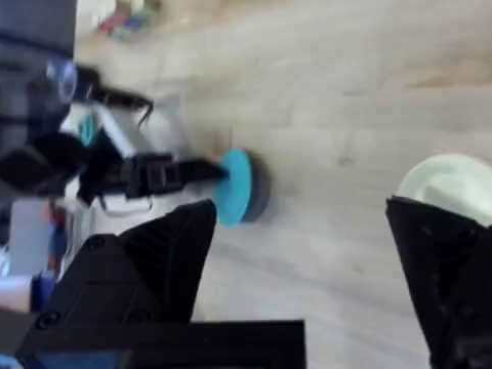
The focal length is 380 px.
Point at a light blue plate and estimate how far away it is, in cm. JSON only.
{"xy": [234, 188], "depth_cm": 53.5}
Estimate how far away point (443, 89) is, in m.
0.38
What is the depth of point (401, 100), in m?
0.41
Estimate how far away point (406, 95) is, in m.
0.41
